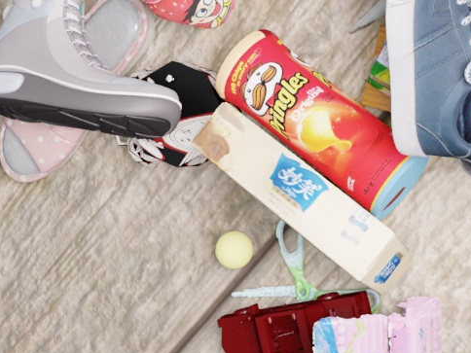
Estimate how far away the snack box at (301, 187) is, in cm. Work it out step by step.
Opposite edges: (207, 121), (400, 276)
Actual span across the line of sight ≈ 23.8 cm
Span in pixels = √((400 - 207)² + (276 - 121)²) = 248 px
Focal length ≈ 890 px
Depth = focal length · actual span / span in pixels = 890 · 23.8 / 248 = 85.4 cm
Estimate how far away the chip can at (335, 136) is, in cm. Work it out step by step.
Opposite edges: (230, 52), (407, 195)
Actual span across the line of sight ≈ 22.8 cm
Span in pixels = √((407 - 230)² + (195 - 52)²) = 228 px
Depth = focal length · actual span / span in pixels = 890 · 22.8 / 228 = 89.0 cm
